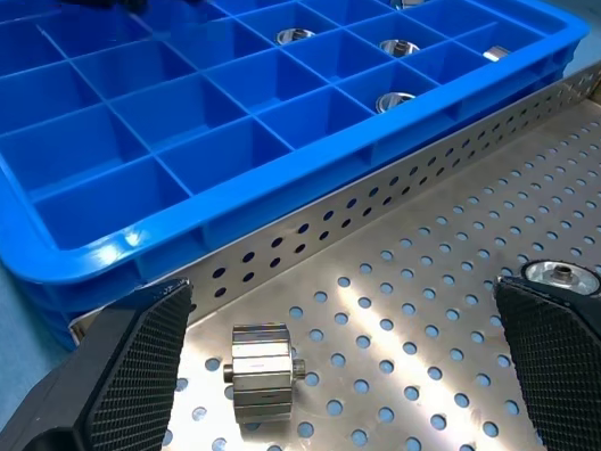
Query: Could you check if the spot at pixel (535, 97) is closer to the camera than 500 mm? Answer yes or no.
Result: yes
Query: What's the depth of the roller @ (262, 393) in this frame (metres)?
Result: 0.155
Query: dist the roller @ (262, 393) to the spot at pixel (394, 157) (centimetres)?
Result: 14.2
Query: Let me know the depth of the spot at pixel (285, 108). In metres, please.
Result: 0.258
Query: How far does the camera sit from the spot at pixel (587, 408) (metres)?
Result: 0.072
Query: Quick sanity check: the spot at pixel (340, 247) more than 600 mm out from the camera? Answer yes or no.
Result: no
